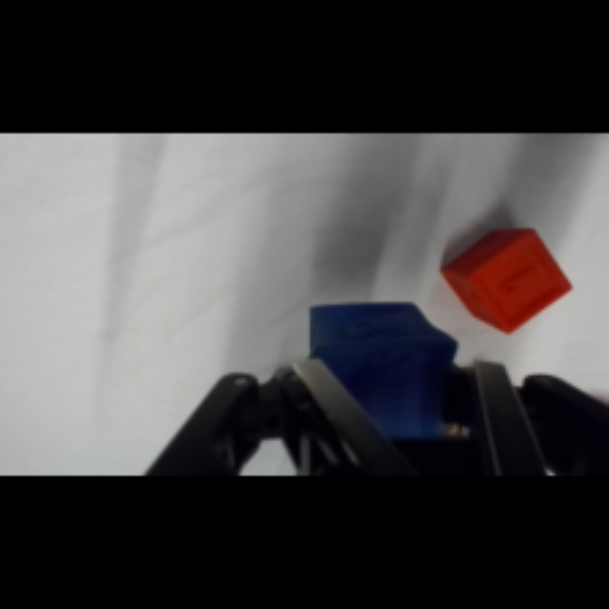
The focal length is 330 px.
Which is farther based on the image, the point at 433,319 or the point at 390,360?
the point at 433,319

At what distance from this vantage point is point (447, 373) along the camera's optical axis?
127 mm

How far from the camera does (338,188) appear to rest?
0.27 m

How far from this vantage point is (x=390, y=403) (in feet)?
0.42

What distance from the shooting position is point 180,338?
299mm

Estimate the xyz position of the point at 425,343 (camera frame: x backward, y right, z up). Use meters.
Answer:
(-0.125, 0.046, -0.013)

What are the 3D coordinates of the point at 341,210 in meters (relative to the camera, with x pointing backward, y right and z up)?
(-0.274, 0.030, 0.082)

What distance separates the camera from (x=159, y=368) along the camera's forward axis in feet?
1.00

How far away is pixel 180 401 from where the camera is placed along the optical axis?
1.023ft

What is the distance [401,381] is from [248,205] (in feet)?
0.67

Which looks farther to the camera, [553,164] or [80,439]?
[80,439]

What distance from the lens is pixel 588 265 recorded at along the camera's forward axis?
0.28 metres

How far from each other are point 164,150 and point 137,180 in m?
0.03

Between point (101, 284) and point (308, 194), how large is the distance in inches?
7.75

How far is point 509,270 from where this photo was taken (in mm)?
233

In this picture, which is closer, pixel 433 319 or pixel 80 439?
pixel 433 319

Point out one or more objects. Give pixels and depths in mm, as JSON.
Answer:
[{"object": "blue cube", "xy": [379, 368], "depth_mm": 127}, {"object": "red cube", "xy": [507, 278], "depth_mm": 235}]

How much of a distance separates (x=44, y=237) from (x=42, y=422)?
7.03 inches
